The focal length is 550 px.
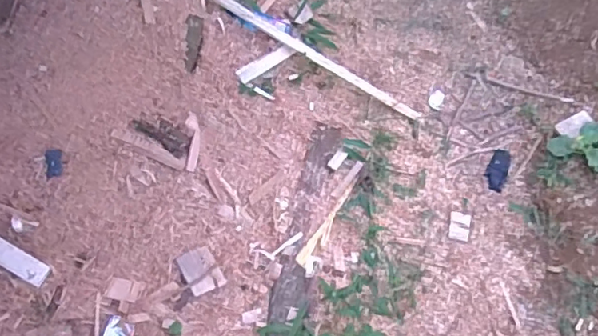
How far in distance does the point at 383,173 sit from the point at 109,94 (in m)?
0.812

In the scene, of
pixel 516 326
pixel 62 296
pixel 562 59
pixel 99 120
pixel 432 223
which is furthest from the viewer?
pixel 562 59

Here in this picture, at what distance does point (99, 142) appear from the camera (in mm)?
1320

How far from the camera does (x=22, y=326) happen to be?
3.809 feet

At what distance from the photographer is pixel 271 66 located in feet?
5.499

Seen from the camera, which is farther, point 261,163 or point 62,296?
point 261,163

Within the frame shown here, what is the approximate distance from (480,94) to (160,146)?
3.476ft

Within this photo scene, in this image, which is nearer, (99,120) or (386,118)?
(99,120)

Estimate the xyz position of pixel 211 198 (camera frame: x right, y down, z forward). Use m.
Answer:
(-0.227, 0.078, 1.434)

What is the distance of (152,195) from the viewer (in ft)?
4.431

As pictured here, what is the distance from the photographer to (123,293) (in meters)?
1.280

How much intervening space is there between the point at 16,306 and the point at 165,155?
0.475 metres

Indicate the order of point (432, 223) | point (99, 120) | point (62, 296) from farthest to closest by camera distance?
point (432, 223) > point (99, 120) > point (62, 296)

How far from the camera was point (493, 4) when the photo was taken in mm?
1996

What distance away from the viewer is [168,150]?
140.5 centimetres

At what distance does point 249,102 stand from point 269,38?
0.759ft

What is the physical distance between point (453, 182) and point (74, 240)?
1.089 m

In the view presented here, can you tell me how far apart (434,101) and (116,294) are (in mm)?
1140

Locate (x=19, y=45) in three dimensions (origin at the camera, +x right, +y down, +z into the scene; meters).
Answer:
(-0.685, -0.301, 1.355)

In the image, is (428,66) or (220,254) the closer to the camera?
(220,254)

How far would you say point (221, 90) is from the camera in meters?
1.607

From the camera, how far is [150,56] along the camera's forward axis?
148.8 cm

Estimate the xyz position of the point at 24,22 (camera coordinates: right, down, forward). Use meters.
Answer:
(-0.689, -0.364, 1.386)
